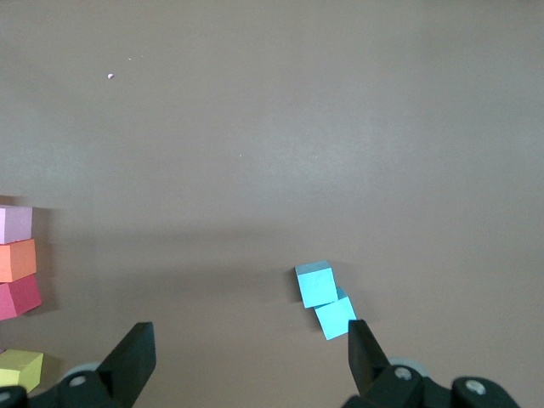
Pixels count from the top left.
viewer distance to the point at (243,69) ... 58.7 cm
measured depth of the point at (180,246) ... 60.3 cm
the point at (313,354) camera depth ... 61.8 cm
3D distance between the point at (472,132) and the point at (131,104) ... 62.1 cm
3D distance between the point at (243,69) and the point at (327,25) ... 16.9 cm
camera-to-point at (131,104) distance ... 58.7 cm
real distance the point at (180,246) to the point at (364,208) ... 34.4 cm
